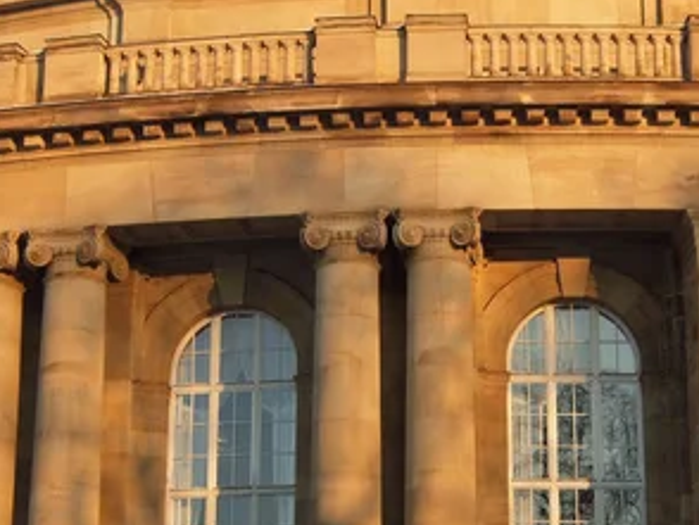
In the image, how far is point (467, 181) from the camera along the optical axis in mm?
29002

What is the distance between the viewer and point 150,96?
2955 cm

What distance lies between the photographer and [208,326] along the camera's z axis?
1234 inches

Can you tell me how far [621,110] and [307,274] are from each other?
5.28 metres

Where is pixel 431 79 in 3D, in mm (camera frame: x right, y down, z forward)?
(1136, -2536, 29008)

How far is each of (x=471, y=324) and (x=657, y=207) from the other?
3008 millimetres

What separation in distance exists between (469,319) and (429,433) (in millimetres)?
1754

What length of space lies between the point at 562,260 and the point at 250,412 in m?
5.06

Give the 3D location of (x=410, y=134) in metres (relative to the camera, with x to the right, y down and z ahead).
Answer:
(0.84, -1.79, 29.18)

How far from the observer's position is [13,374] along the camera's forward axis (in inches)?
1188

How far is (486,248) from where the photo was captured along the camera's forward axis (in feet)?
99.7

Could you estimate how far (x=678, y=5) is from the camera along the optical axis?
33791mm

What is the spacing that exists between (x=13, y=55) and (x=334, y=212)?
5736 mm

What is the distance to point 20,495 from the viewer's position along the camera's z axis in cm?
3053

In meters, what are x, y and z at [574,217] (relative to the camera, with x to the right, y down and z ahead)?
(3.14, -0.63, 29.31)

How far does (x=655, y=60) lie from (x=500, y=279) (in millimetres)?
3867

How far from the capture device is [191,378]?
31200mm

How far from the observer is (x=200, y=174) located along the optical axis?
29.8m
